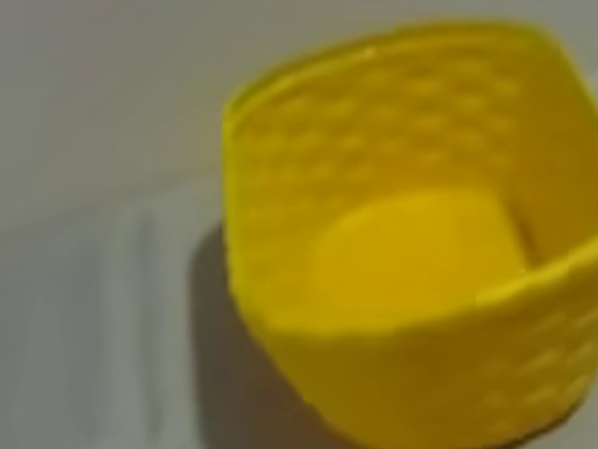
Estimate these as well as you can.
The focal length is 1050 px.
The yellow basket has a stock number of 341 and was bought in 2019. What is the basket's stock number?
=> Stock number 341.
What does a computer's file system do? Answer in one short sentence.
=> It organises how files are stored and found on a drive.
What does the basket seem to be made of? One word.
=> Plastic
i need the depth for the basket seen at 466,366
=> 0.437 m
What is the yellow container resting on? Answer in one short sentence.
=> The yellow container is on a pale grey surface.
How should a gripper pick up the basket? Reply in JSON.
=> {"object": "basket", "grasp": "pinch one wall at the rim", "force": "gentle"}
Which has more distance from the camera: the spot at pixel 558,428 or the spot at pixel 380,279?
=> The spot at pixel 380,279
